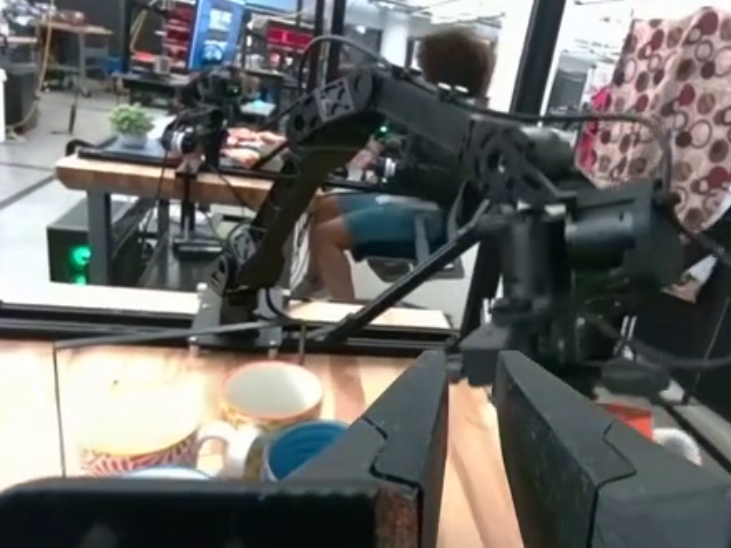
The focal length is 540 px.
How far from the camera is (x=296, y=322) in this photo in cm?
86.2

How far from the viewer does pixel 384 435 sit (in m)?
0.07

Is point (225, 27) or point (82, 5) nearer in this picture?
point (225, 27)

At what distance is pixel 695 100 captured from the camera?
2.41 m

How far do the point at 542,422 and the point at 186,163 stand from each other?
6.159 ft

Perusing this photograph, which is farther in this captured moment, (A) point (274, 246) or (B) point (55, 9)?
(B) point (55, 9)

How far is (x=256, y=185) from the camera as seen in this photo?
1.82 metres

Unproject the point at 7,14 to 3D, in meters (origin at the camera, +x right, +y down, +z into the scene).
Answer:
(-3.302, -2.418, 5.428)

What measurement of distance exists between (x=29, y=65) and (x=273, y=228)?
20.125ft

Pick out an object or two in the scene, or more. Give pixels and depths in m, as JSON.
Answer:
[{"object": "table", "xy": [459, 497], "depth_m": 0.577}]

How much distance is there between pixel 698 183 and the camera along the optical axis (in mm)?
2383

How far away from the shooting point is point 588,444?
0.211 feet

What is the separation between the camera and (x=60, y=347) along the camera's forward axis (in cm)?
76.4

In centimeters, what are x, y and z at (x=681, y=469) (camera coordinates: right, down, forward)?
(3.6, 2.2, 5.7)

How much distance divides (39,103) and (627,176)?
575.0 cm

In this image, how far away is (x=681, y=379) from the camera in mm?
2641

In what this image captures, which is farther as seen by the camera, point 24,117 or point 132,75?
point 24,117

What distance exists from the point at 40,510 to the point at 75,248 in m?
2.38
